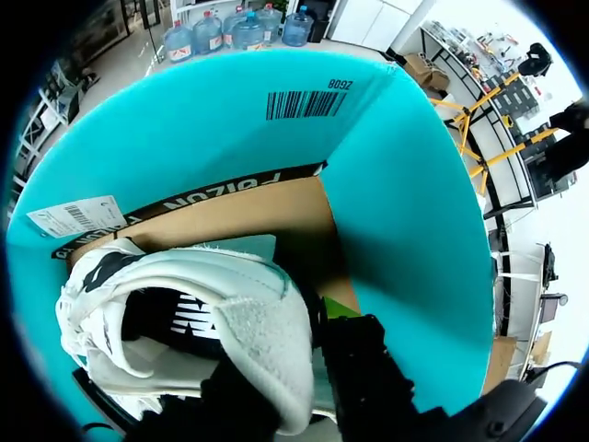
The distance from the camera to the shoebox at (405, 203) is 99 millimeters.
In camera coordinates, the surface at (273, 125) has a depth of 98 millimeters.
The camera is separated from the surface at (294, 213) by 193 millimeters.
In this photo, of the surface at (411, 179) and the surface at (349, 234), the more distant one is the surface at (349, 234).
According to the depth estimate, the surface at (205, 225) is 171 millimeters from the camera.
